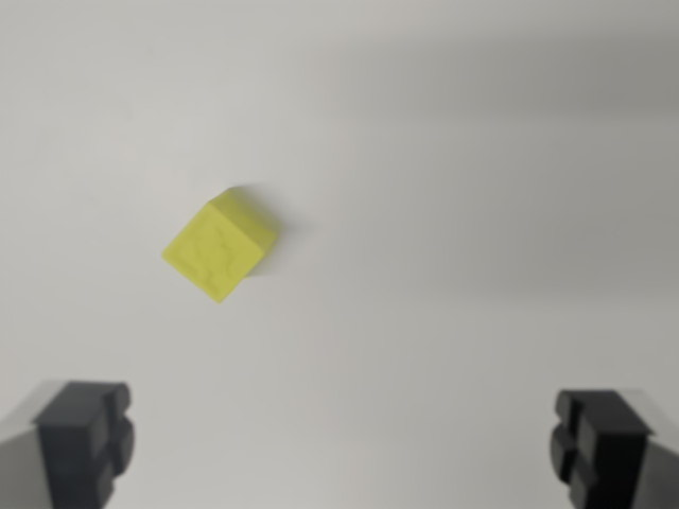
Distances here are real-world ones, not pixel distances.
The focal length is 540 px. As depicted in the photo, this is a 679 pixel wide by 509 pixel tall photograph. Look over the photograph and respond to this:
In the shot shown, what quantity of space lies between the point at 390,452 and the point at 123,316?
26.2 cm

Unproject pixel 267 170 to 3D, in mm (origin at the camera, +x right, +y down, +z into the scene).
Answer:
(-62, -66, 414)

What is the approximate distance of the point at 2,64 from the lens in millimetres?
398

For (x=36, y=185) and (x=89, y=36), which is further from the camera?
(x=36, y=185)

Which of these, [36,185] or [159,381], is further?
[159,381]

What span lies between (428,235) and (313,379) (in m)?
0.160

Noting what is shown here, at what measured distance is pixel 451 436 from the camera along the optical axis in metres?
0.479

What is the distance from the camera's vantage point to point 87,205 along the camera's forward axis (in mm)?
427

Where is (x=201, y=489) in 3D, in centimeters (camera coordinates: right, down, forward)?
(-13.8, 21.8, 50.6)

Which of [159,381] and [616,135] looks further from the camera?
[159,381]

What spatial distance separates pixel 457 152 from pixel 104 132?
26.8 centimetres

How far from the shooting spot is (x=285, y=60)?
390 millimetres

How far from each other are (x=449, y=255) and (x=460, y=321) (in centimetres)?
5.9

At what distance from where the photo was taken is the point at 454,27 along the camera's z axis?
1.244 ft

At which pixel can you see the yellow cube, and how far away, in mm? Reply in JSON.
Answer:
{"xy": [222, 243], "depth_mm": 380}

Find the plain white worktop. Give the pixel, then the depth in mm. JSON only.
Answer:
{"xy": [446, 159], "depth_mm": 407}

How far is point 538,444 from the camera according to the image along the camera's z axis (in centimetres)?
47.8

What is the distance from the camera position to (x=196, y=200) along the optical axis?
1.389ft

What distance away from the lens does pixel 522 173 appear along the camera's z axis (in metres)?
0.407
